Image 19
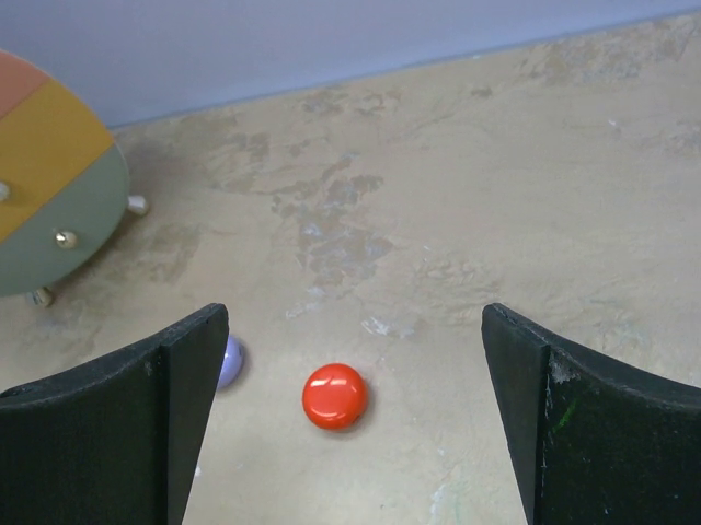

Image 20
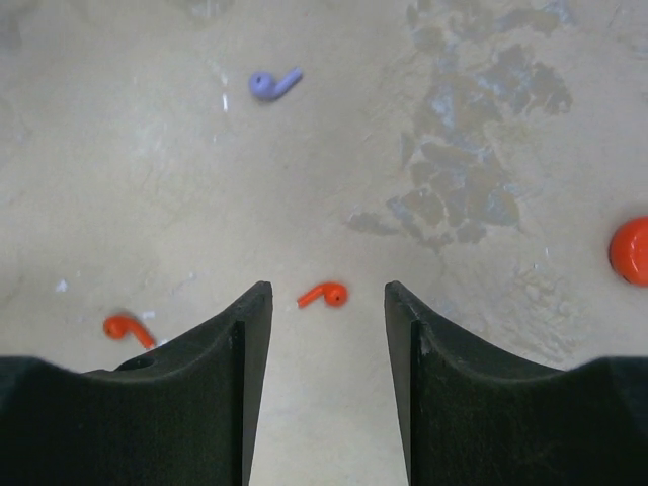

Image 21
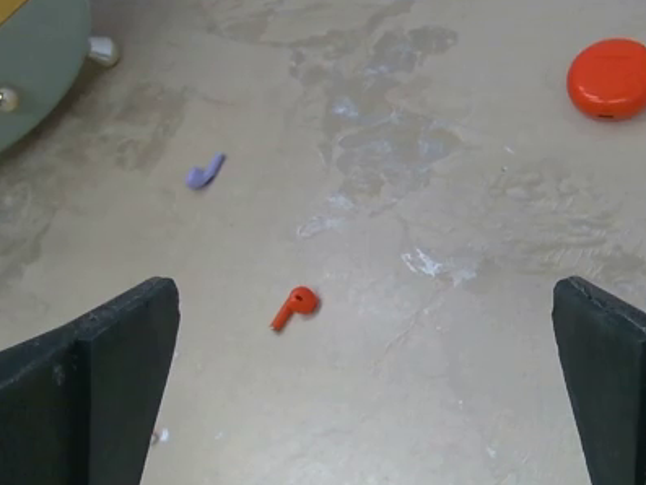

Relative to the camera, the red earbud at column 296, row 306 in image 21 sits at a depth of 374 mm.
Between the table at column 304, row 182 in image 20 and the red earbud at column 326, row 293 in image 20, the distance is 71 mm.
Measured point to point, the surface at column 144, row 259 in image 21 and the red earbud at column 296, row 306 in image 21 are 136 mm apart.
